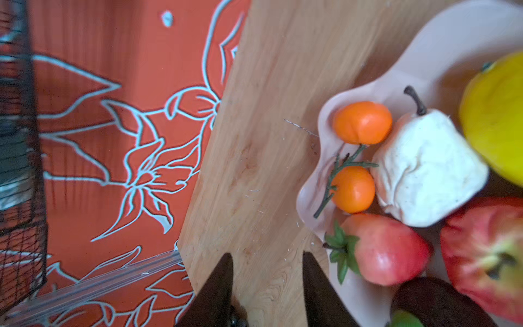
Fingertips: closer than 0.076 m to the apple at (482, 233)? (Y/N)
N.
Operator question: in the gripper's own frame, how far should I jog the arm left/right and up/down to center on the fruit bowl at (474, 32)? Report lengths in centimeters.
right by 13.5, then up by 10.2
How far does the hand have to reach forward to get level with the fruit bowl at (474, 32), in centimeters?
7.4
